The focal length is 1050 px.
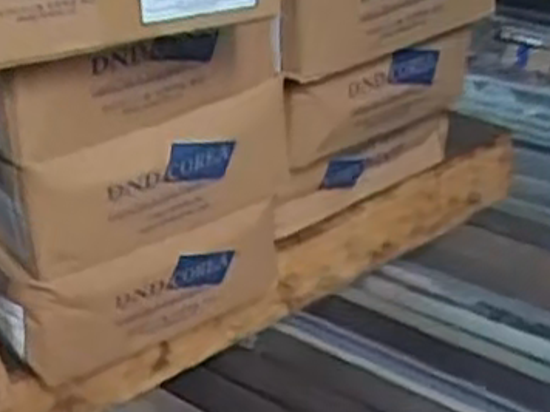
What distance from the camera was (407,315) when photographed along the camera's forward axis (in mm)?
1330

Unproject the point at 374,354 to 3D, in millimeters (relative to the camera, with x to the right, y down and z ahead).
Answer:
(111, 170, 1254)

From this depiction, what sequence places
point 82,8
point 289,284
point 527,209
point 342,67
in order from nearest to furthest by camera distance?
point 82,8, point 342,67, point 289,284, point 527,209

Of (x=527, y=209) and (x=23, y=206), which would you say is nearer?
(x=23, y=206)

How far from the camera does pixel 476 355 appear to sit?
50.18 inches

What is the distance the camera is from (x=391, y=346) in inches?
49.78

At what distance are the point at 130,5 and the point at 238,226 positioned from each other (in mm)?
344

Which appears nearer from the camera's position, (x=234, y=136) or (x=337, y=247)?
(x=234, y=136)

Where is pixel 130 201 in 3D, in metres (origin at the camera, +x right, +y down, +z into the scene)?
(-0.138, -0.004, 1.001)

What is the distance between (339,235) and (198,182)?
334 mm

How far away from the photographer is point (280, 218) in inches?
49.17

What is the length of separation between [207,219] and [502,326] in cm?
43.2

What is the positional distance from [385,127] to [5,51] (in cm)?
58.9

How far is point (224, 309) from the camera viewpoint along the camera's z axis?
1194 millimetres

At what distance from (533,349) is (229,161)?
17.98 inches

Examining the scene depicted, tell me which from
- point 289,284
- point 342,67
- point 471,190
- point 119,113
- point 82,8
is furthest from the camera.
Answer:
point 471,190

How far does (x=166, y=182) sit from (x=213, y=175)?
6.3 cm

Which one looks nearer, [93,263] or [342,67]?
[93,263]

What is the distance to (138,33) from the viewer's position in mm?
860

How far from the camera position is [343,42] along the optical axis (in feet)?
3.764

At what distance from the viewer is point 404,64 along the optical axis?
4.078 ft

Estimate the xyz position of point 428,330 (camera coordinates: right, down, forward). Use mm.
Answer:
(178, 148, 1307)

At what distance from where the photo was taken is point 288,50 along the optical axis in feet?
3.570
